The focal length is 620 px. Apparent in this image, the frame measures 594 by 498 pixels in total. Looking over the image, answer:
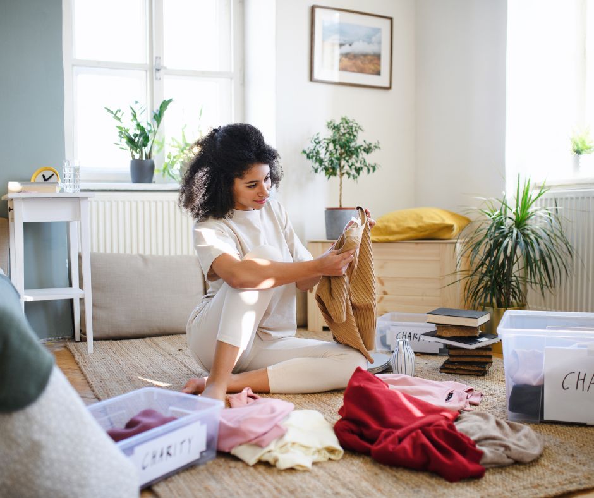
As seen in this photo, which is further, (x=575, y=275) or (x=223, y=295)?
(x=575, y=275)

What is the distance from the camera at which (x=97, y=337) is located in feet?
10.3

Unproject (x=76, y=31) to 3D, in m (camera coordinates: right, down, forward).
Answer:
(-1.28, -1.25, 3.58)

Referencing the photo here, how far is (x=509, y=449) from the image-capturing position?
149cm

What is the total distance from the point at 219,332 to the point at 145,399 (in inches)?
13.9

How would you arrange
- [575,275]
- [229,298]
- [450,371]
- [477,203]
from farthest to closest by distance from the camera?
[477,203], [575,275], [450,371], [229,298]

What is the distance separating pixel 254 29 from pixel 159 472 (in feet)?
10.0

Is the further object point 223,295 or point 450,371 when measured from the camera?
point 450,371

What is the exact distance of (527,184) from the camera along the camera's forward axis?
118 inches

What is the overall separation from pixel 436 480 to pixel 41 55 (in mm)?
2716

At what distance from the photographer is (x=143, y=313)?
127 inches

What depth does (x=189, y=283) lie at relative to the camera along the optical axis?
11.1ft

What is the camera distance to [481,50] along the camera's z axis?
11.2 ft

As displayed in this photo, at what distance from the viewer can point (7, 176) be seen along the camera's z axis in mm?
3010

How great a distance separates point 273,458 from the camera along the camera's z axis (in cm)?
146

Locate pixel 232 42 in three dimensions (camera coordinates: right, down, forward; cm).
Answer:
(-41, -131, 393)

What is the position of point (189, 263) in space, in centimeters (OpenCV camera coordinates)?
(-60, 8, 342)

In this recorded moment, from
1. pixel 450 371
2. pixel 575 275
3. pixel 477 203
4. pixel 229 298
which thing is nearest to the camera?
pixel 229 298

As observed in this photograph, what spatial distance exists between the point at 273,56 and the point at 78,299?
1.72 m

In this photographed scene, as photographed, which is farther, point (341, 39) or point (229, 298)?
point (341, 39)

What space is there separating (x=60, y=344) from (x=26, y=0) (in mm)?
1680

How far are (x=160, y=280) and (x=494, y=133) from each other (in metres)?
1.96

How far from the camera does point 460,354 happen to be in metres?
2.41
